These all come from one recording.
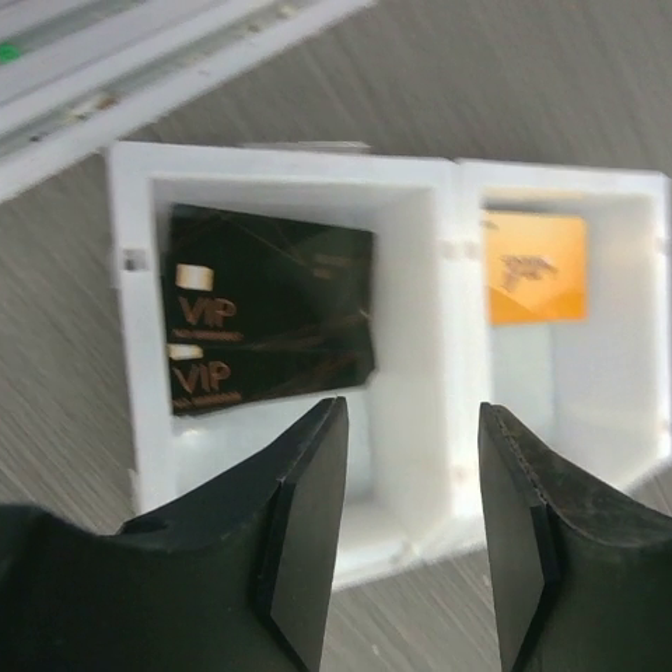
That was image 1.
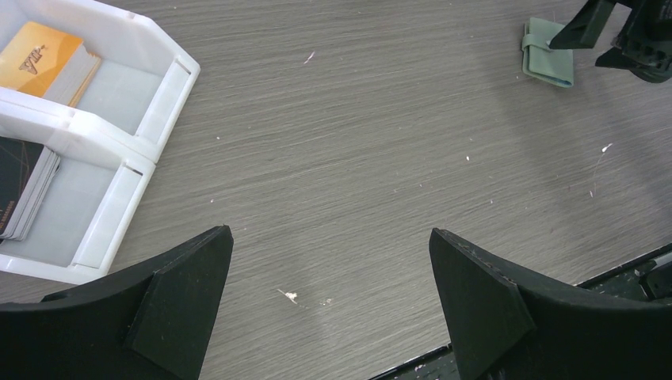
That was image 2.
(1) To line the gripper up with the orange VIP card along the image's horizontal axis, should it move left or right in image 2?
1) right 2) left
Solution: 2)
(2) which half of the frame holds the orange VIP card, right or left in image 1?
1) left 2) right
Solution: 2)
